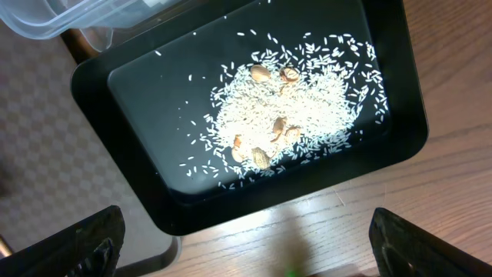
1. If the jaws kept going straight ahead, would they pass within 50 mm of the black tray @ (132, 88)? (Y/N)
N
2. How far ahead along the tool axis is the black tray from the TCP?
172 mm
